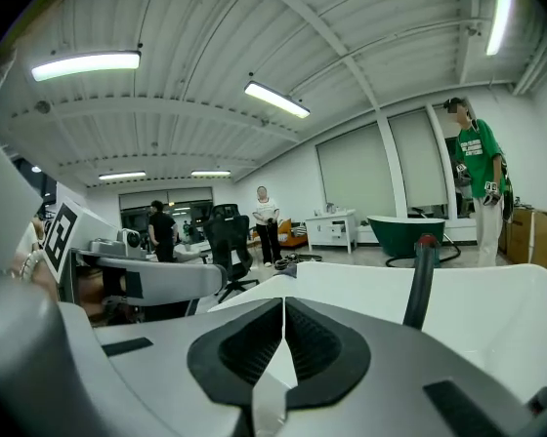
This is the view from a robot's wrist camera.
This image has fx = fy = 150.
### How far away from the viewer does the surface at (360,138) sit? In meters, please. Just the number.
2.69

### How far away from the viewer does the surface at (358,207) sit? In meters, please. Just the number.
2.99

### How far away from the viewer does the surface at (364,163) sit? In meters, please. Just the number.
2.75

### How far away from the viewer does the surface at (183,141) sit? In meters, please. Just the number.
2.82

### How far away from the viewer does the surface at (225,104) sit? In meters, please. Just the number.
2.10

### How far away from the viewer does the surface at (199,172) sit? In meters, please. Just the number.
3.95

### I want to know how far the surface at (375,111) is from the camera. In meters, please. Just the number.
2.26

